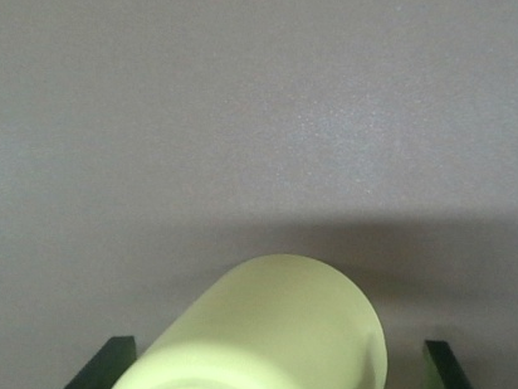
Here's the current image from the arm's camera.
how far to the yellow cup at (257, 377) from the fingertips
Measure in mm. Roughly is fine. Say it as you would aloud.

Sixty-two millimetres.

